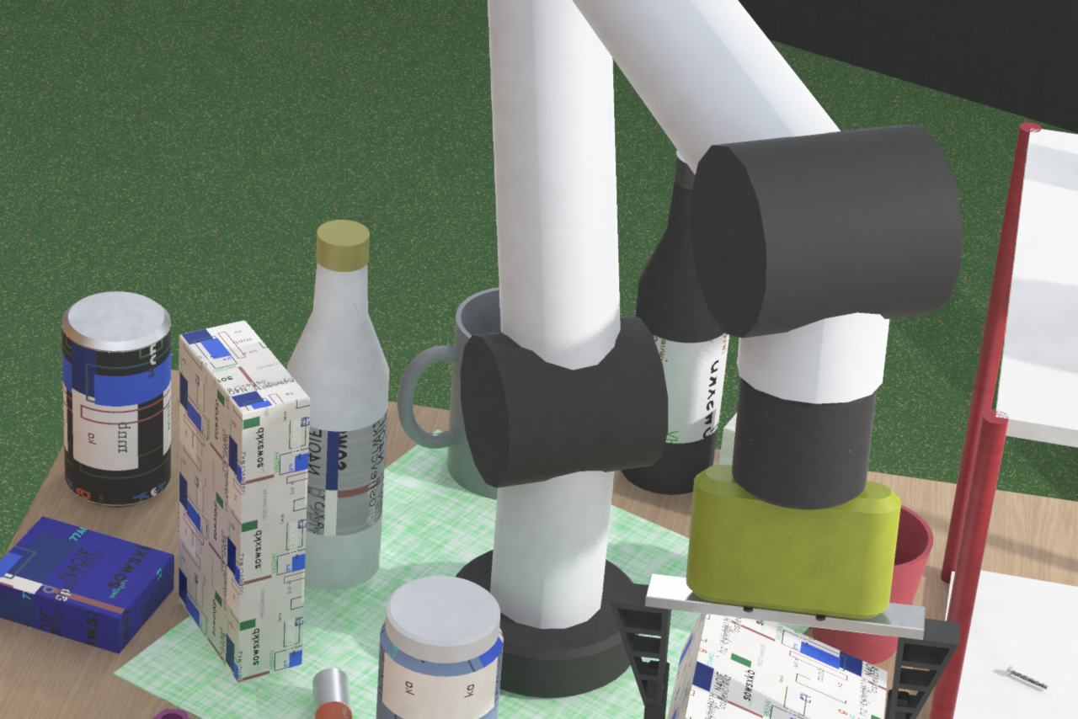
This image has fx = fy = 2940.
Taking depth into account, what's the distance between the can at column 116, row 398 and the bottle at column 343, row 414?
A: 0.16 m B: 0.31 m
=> A
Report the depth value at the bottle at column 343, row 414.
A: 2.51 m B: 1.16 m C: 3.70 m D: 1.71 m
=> D
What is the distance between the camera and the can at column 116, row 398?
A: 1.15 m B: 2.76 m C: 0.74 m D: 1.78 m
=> D
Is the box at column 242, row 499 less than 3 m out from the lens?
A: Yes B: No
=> A
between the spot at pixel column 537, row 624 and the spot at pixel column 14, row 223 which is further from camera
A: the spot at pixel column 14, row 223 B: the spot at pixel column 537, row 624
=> A
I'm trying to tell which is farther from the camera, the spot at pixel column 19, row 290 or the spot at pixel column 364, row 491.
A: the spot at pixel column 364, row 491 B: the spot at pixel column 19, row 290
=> B
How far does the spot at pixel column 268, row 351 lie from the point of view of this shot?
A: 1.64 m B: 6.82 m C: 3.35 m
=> A
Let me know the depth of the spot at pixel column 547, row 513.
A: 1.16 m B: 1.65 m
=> B
